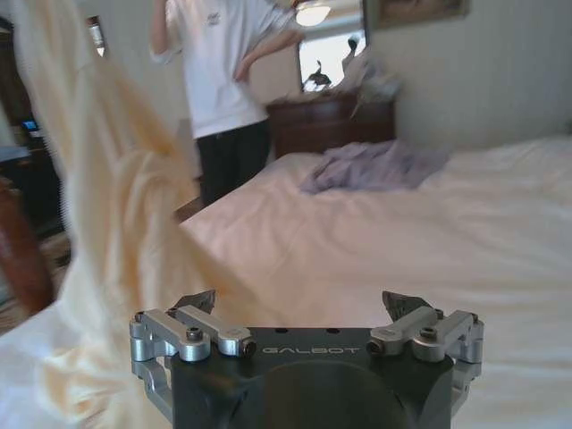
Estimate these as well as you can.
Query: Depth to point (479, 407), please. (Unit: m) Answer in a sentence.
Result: From the lens, point (479, 407) is about 0.38 meters away.
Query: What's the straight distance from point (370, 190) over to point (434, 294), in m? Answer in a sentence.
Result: Point (434, 294) lies at a distance from point (370, 190) of about 0.63 meters.
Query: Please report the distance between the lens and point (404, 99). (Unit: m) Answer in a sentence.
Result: The depth of point (404, 99) is 3.34 meters.
